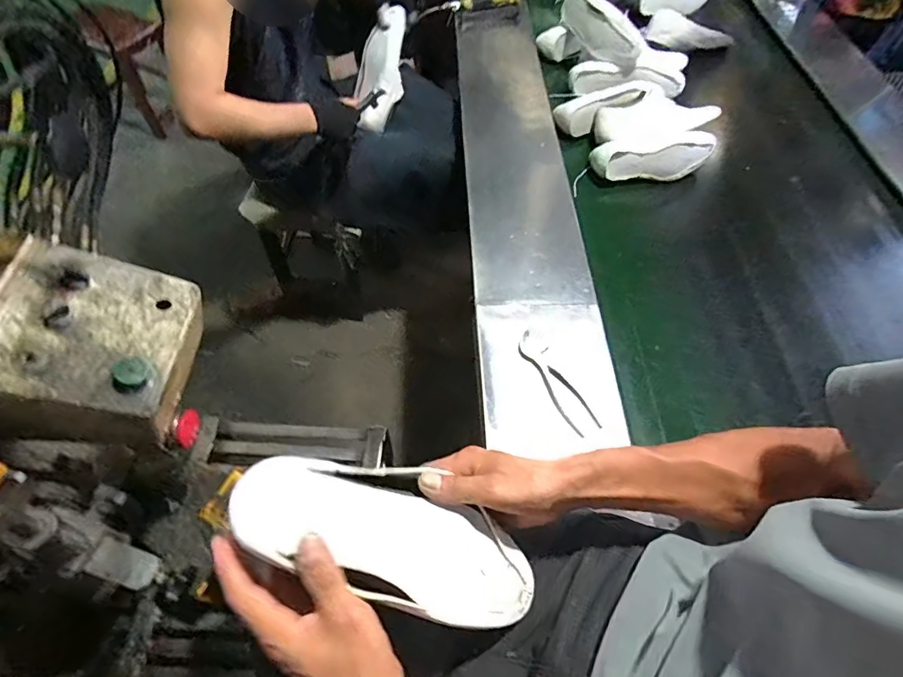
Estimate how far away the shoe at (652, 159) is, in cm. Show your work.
Edge pixels: (588, 163), (715, 149)
Real size across the view ≈ 29.1 cm
Size in pixels = sqrt((715 - 588)^2 + (163 - 149)^2) = 128 px
Focal length ≈ 470 px
Distance from the camera = focal length * real size / size in pixels = 470 * 29.1 / 128 = 106.9 cm
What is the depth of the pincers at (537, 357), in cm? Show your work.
Edge pixels: (522, 333), (584, 433)
Real size across the view ≈ 19.2 cm
Size in pixels = sqrt((584 - 522)^2 + (433 - 333)^2) = 118 px
Distance from the camera = focal length * real size / size in pixels = 470 * 19.2 / 118 = 76.5 cm
